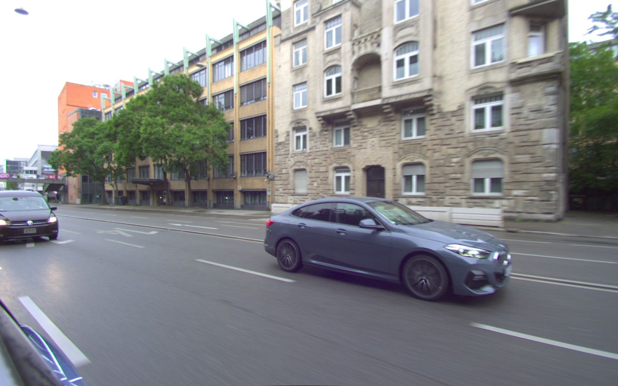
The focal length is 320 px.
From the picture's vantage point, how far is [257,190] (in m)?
36.4

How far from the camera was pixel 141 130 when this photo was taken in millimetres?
30146

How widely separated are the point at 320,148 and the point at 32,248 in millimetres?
17855

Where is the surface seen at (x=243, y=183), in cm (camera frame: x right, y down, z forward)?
(-712, -100, 3789)

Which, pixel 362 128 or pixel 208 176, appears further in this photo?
pixel 208 176

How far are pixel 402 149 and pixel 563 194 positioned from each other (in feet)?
26.8

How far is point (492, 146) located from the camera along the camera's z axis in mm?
16535

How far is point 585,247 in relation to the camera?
361 inches

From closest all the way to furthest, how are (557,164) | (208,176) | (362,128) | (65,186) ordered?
1. (557,164)
2. (362,128)
3. (208,176)
4. (65,186)

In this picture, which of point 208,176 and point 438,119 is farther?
point 208,176

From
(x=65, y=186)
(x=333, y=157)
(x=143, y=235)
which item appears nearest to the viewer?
(x=143, y=235)

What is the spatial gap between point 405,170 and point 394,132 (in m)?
2.45

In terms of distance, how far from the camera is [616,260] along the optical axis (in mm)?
7201

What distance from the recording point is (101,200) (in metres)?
69.5

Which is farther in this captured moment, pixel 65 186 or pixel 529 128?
pixel 65 186

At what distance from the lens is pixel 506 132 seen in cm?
1619

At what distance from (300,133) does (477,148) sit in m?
13.2

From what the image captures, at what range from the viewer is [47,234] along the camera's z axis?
1219cm

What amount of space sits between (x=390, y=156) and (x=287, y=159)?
30.2 feet

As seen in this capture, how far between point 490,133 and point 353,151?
830 cm

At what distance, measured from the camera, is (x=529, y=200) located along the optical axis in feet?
50.9

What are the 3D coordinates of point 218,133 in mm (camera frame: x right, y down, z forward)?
(-9103, -6121, 34217)

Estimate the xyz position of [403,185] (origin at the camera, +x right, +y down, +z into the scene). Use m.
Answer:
(6.24, -0.40, 20.18)
